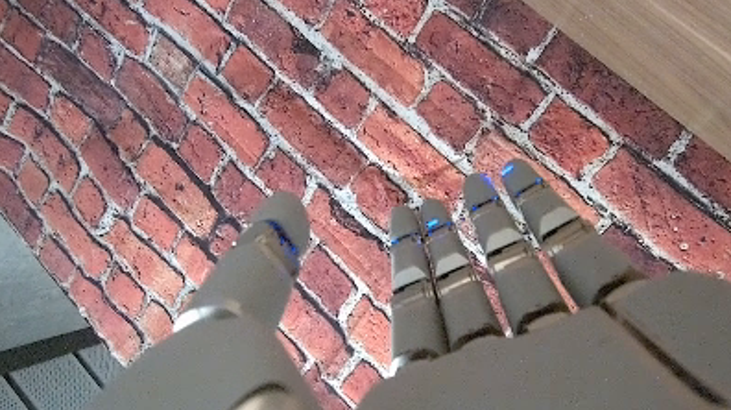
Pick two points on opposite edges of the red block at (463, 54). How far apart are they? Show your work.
True size ≈ 17.7 cm
Edge pixels: (426, 23), (532, 110)
Apparent size = √((532 - 426)² + (110 - 23)²) = 137 px
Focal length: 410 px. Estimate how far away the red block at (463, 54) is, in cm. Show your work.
Distance = focal length × true size / apparent size = 410 × 17.7 / 137 = 53.0 cm
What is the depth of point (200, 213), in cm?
65.0
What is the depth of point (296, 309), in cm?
61.3
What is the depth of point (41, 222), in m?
0.749
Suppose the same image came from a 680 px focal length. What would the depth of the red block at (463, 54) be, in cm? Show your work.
Distance = focal length × true size / apparent size = 680 × 17.7 / 137 = 87.9 cm
